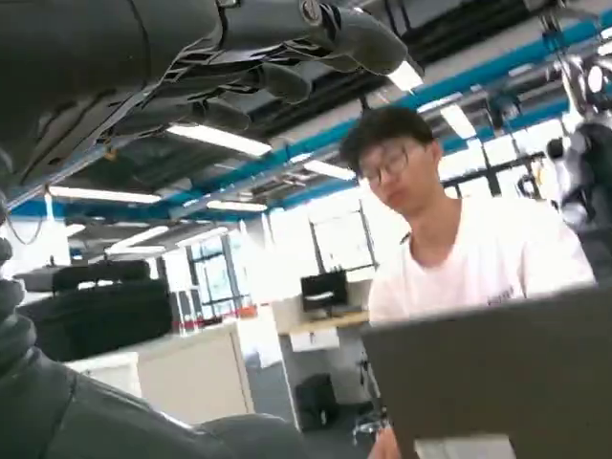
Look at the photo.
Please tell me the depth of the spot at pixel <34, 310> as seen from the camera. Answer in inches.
The depth is 25.5 in.
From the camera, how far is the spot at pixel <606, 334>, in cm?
Somewhere near 24.8 cm.
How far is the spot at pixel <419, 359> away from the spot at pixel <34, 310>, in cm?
Best guess: 62.2 cm.
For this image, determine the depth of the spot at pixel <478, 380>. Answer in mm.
Estimated at 282 mm.
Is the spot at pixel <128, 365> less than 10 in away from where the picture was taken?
no
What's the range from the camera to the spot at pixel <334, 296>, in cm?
It's roughly 299.0 cm from the lens.
